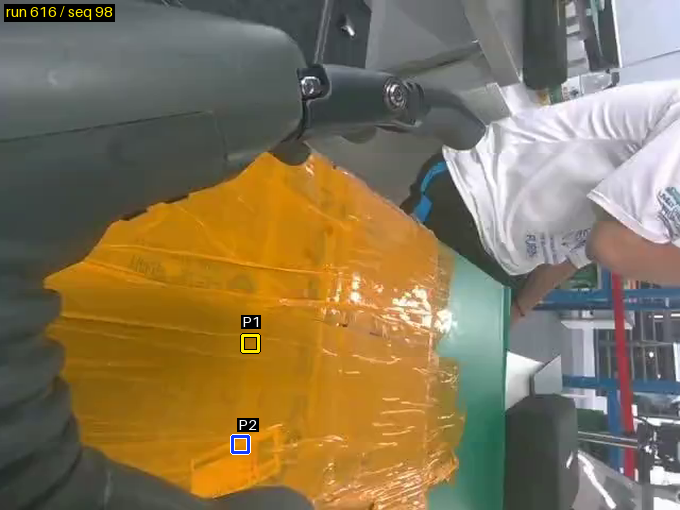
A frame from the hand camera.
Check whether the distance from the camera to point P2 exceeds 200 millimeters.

Yes.

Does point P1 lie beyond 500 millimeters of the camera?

No.

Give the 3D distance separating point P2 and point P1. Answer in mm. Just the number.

67

